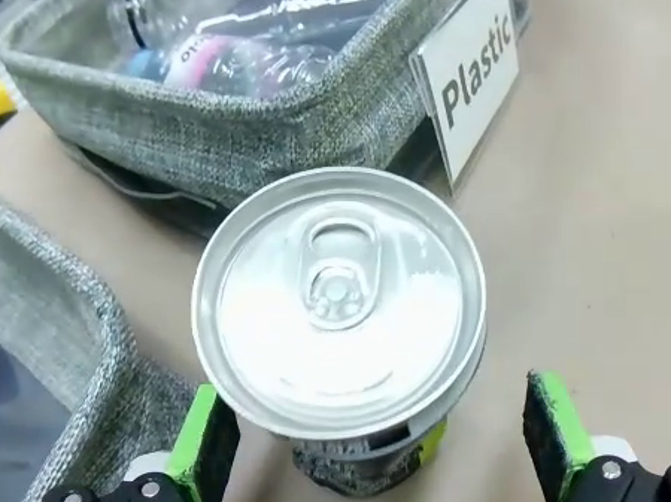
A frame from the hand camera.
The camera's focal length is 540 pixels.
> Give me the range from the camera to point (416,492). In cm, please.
approximately 19.1 cm
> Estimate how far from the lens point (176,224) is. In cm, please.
approximately 26.7 cm
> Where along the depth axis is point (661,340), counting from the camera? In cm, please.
approximately 21.4 cm
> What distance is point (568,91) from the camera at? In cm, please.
approximately 30.7 cm
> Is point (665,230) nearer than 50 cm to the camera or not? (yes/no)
yes
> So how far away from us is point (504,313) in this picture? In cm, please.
approximately 22.9 cm
